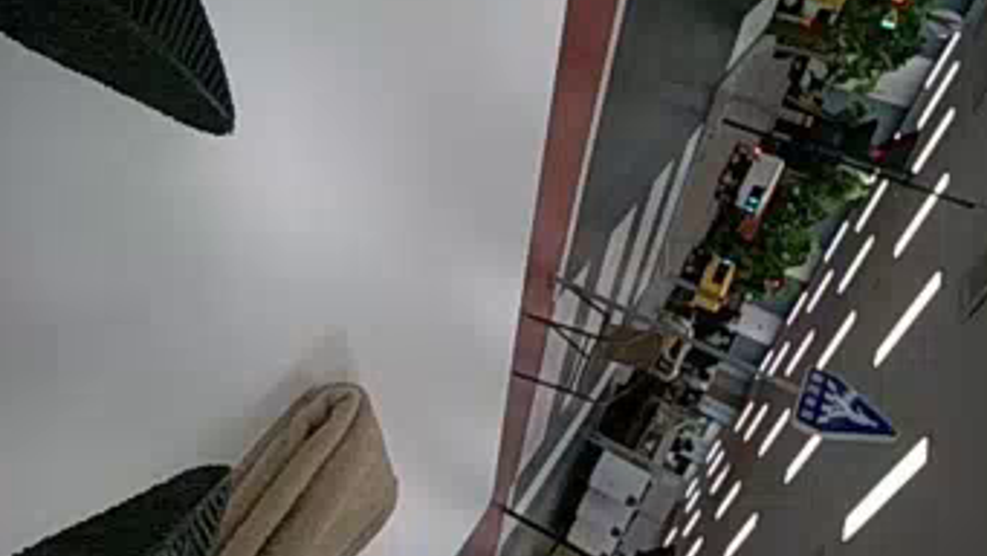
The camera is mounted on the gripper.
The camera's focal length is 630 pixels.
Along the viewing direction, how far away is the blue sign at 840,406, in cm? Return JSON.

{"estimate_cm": 319.4}

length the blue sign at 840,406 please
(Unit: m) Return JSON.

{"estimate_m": 0.451}

